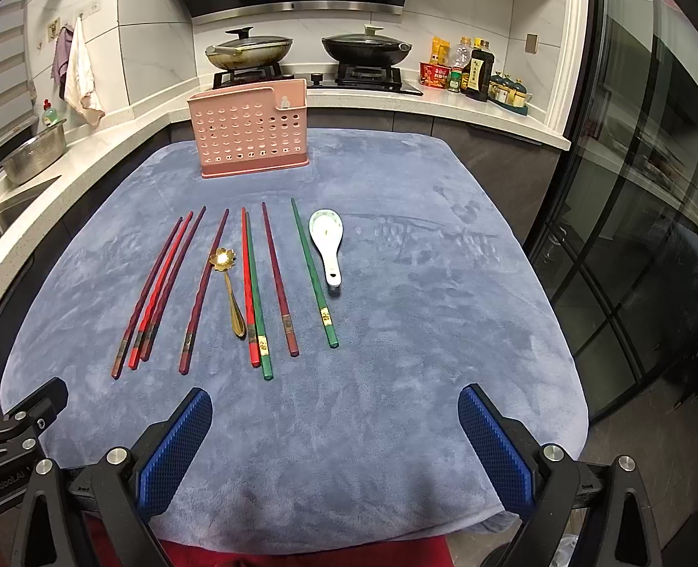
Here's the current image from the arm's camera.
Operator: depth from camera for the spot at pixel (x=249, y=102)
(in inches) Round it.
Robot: Approximately 15 in.
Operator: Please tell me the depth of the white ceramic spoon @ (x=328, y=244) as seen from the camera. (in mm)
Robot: Roughly 330 mm.
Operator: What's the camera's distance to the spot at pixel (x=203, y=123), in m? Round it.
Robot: About 0.39 m from the camera.
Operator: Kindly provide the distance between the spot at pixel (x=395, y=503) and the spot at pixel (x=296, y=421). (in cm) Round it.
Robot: My estimate is 9 cm.
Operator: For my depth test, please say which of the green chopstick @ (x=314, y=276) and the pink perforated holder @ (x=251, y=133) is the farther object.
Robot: The pink perforated holder, I'd say.
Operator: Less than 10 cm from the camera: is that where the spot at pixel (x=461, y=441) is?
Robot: Nope
